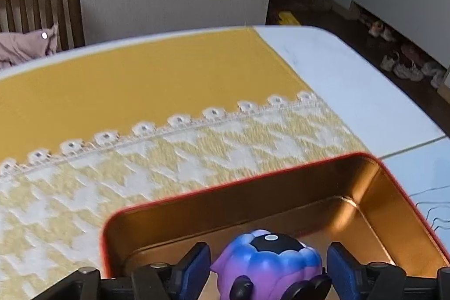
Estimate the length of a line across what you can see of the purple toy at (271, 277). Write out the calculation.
True size ≈ 4.4 cm
Edges: (219, 291), (321, 264)
Size in the image = √((321 - 219)² + (291 - 264)²) = 106 px
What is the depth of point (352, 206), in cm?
25.2
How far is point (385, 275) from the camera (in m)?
0.10
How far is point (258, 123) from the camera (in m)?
0.32
